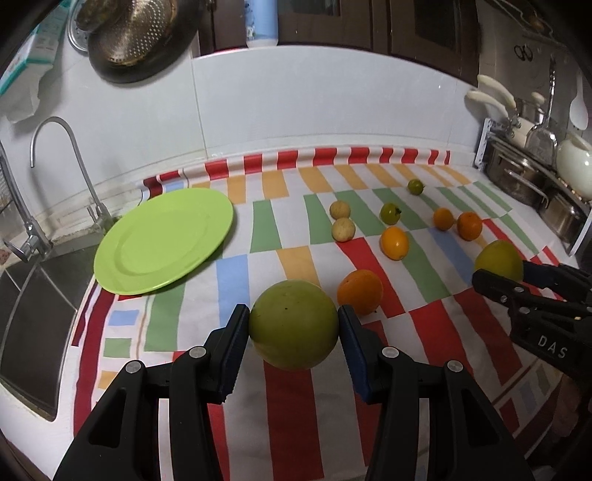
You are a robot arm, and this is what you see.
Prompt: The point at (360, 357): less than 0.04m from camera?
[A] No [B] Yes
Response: [A] No

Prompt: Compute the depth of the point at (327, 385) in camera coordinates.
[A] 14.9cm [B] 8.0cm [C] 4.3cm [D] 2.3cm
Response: [A] 14.9cm

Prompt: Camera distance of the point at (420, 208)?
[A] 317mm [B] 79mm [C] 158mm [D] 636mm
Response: [A] 317mm

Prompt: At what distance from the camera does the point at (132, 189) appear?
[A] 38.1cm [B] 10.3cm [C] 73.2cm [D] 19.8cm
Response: [A] 38.1cm

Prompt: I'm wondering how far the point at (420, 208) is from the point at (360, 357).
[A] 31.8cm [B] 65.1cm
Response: [A] 31.8cm

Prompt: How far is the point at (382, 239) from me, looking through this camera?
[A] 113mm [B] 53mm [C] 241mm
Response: [C] 241mm

